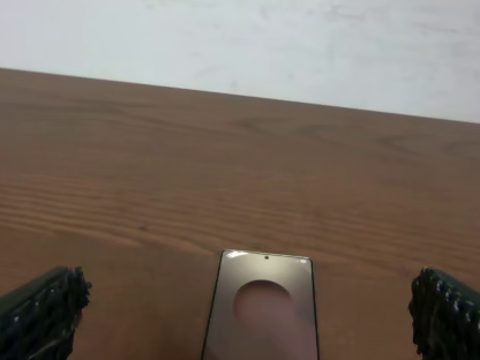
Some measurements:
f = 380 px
State the gripper-frame displacement from the fingertips to the phone.
(a) 0.009m to the right / 0.154m down / 0.113m forward (b) 0.009m to the right / 0.154m up / 0.113m forward

a

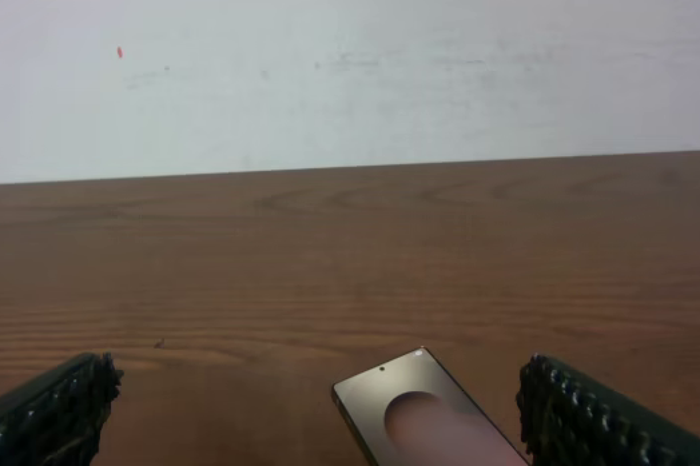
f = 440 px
State the gripper-frame displacement from the fingertips to the phone.
(a) 0.062m to the right / 0.150m down / 0.111m forward (b) 0.062m to the left / 0.150m up / 0.111m forward (c) 0.062m to the right / 0.150m up / 0.111m forward (d) 0.062m to the left / 0.150m down / 0.111m forward

a

